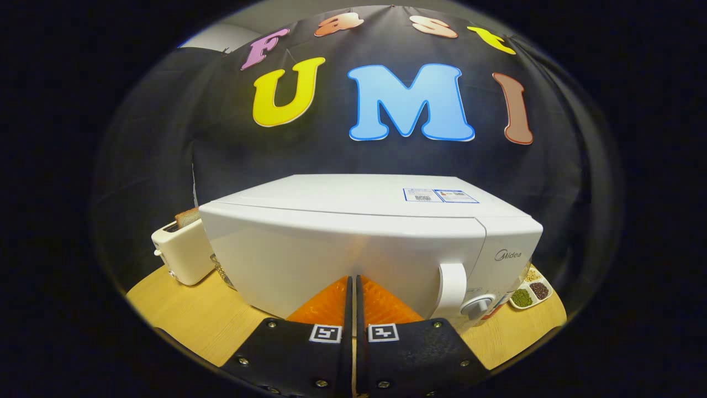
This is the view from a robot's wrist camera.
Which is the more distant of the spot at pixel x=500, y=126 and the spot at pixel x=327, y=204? the spot at pixel x=500, y=126
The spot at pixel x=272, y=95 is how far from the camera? approx. 48.3 centimeters
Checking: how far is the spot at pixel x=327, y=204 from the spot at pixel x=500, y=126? approx. 53.7 centimeters
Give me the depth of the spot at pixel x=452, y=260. approx. 11.7 centimeters
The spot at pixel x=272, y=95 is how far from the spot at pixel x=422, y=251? approx. 71.0 centimeters
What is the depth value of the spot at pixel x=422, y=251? approx. 11.8 centimeters
